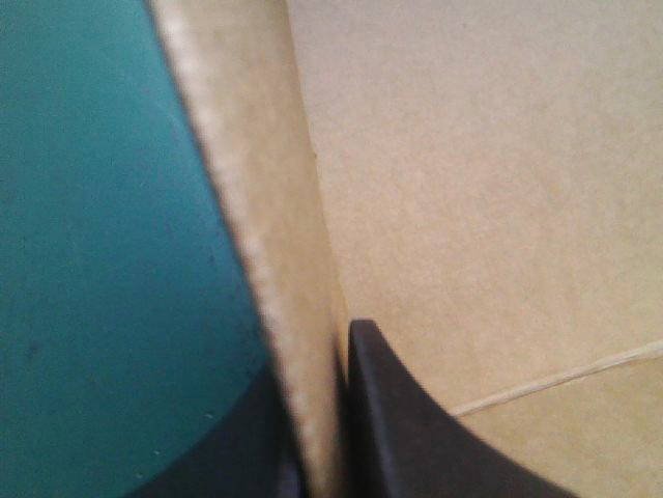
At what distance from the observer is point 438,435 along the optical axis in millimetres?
72

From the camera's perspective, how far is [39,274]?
26.2 cm

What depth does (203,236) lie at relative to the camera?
0.265 metres

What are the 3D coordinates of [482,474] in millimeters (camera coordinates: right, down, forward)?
(18, 30, 61)

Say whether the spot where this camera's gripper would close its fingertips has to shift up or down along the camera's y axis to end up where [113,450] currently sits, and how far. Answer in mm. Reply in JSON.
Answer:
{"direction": "down", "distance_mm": 78}

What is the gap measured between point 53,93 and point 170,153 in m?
0.071

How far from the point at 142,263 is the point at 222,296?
0.146 feet

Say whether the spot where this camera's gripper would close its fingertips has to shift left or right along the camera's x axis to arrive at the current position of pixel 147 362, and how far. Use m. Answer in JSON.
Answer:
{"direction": "left", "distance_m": 0.091}

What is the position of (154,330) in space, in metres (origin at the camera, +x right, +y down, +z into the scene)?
(-0.086, 0.054, 0.258)

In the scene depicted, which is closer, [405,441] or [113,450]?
[405,441]

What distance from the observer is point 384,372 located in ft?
0.296

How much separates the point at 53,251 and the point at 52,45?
4.44 inches

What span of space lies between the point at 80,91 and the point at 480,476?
28.1 cm

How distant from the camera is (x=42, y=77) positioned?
0.911ft

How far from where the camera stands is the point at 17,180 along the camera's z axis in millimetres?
269

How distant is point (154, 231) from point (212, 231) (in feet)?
0.098

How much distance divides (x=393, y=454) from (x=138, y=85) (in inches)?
10.22

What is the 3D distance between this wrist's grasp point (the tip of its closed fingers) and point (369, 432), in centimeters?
4.4

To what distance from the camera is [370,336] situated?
10.5cm

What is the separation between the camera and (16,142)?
272 mm

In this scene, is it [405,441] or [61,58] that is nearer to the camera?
[405,441]

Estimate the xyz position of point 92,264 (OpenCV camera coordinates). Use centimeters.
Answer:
(-11.9, 2.1, 26.3)

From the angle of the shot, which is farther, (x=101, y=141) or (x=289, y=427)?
(x=101, y=141)

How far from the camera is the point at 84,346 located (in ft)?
0.843

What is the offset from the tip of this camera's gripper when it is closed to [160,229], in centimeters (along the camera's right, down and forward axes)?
(-8.8, -2.8, 14.5)
